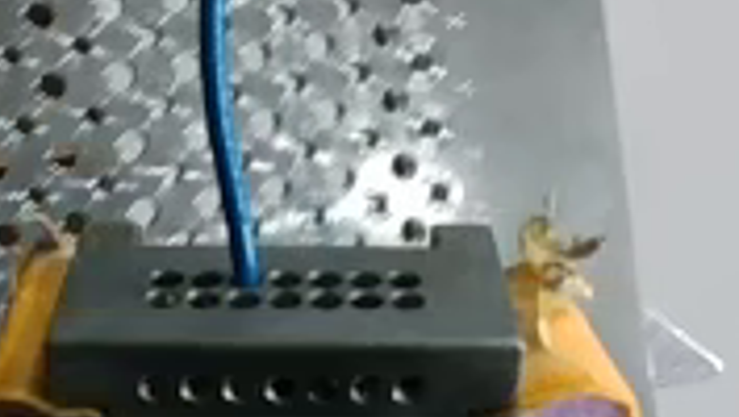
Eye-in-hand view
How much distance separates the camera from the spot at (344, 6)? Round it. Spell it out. Fifteen inches
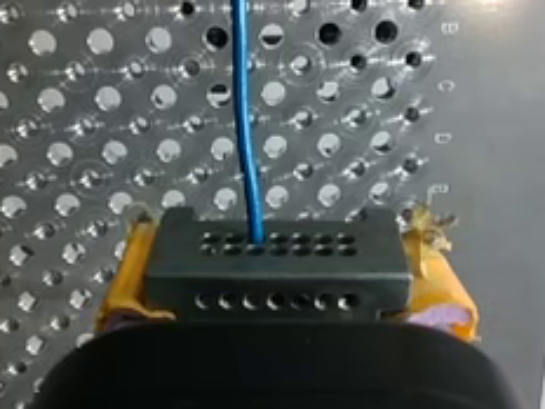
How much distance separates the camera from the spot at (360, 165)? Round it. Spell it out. Eleven inches
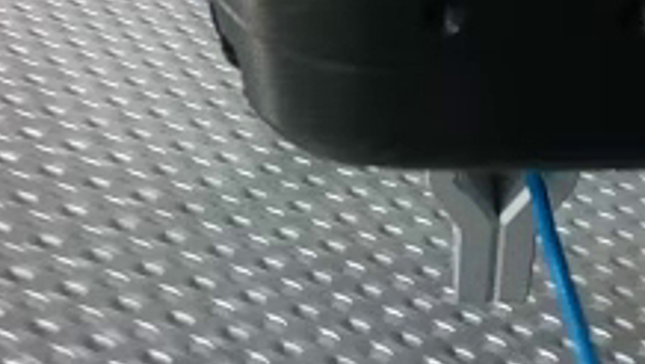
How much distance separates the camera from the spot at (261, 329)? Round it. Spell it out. Thirteen inches
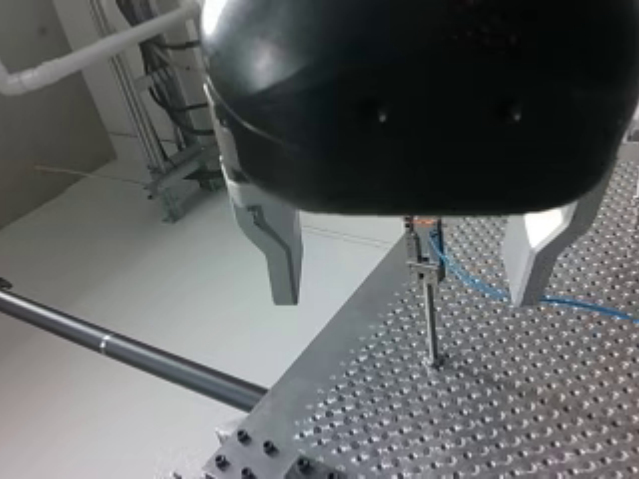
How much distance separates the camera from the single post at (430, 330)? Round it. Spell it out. Twenty-two inches
